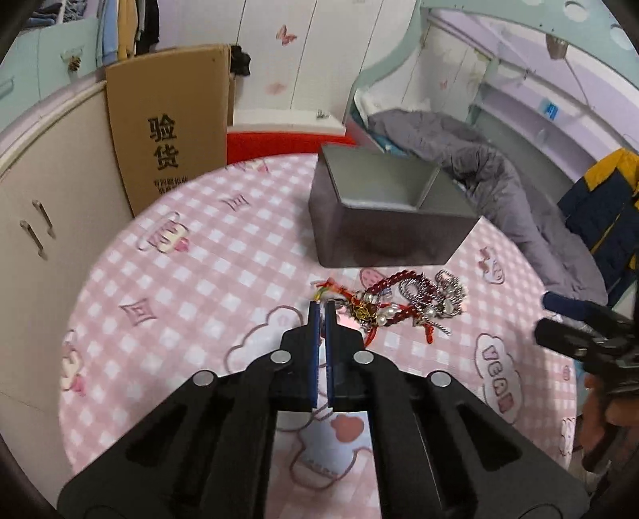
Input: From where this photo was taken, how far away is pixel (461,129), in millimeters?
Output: 1228 millimeters or so.
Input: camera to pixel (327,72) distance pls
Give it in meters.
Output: Estimated at 1.201 meters.
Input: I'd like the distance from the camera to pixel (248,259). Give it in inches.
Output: I'd say 7.8 inches.
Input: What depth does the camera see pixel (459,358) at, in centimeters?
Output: Looks like 17.3 centimeters.
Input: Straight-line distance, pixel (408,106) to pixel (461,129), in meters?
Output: Roughly 0.450 meters in a straight line.
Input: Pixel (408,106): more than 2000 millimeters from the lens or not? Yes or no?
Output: No.
